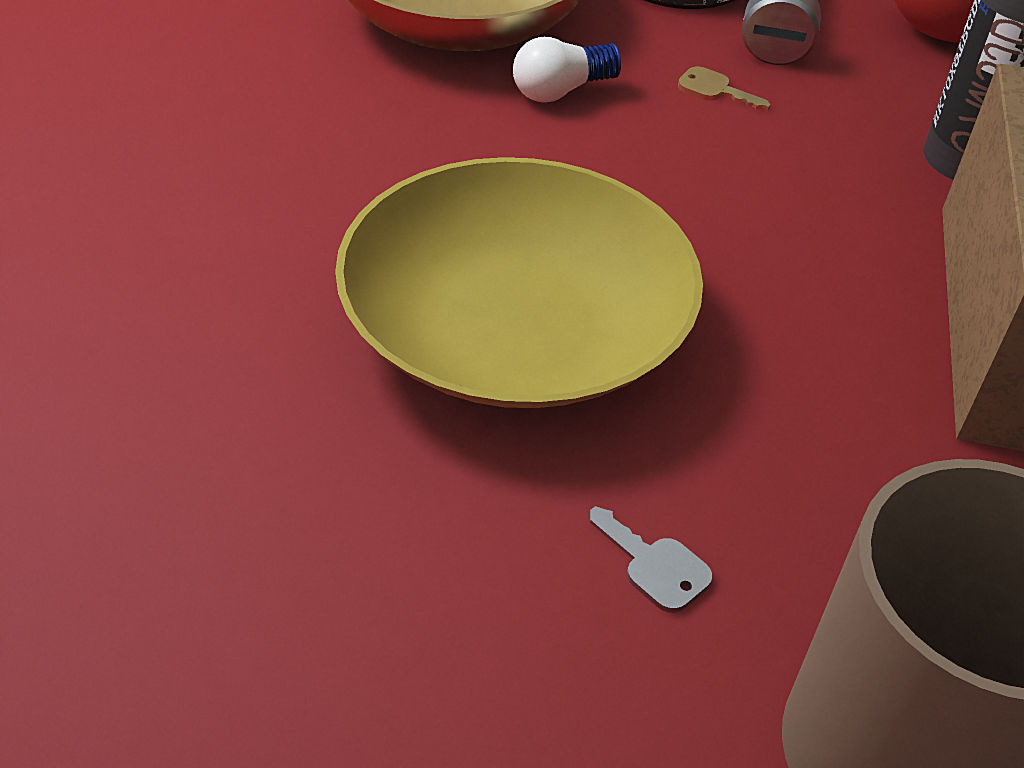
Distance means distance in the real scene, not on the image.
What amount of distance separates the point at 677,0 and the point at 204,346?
13.21 inches

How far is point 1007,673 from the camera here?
375 mm

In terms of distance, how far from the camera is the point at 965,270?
499 mm

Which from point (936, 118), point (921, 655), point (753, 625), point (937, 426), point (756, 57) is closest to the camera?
point (921, 655)

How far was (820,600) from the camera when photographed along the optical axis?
415mm

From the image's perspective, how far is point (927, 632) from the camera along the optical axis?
38.9 cm

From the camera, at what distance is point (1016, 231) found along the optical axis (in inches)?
17.18

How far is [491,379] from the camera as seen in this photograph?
1.545 ft

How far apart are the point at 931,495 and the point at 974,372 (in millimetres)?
134

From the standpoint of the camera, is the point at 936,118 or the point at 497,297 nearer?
the point at 497,297

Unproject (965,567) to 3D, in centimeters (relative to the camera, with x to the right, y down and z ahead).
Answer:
(13.1, 5.3, 36.3)

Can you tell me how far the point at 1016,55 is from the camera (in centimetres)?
52.9

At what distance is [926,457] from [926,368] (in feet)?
0.156

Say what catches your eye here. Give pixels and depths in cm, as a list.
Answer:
- bowl (519,281): 51.0 cm

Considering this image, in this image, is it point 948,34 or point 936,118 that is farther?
point 948,34

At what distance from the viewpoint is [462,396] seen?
1.425ft

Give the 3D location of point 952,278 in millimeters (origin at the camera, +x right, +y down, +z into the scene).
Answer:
(182, -44, 519)

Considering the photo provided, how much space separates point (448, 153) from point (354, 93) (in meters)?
0.065
